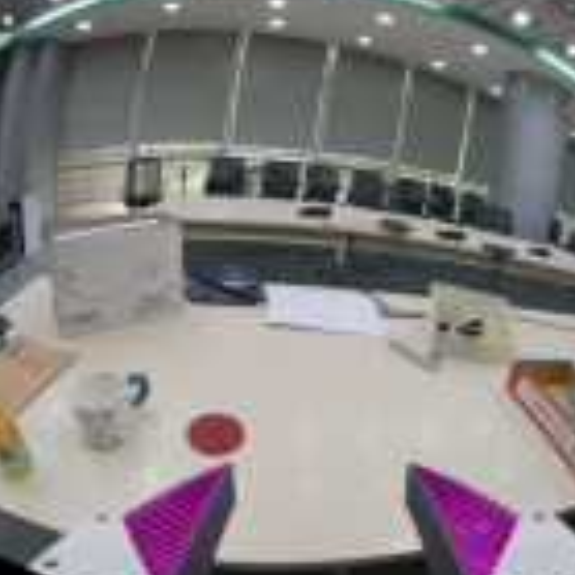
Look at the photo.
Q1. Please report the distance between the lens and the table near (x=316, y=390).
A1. 0.6 meters

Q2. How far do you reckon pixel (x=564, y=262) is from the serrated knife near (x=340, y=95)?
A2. not in the image

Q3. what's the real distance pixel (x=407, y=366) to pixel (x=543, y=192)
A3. 4.5 meters

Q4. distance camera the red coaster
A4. 0.5 meters

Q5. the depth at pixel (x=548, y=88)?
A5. 3.2 meters

